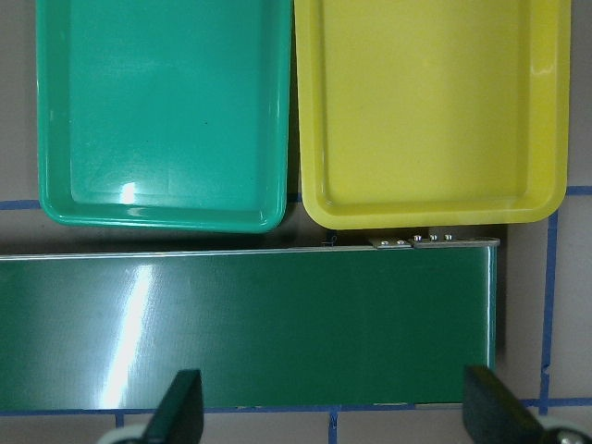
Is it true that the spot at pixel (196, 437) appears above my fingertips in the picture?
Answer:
No
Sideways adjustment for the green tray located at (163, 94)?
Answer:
15 cm left
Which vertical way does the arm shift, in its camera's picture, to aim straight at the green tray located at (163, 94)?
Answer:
Up
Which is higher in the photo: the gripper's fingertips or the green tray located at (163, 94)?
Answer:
The green tray located at (163, 94)
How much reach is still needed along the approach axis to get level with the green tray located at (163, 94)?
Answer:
30 cm
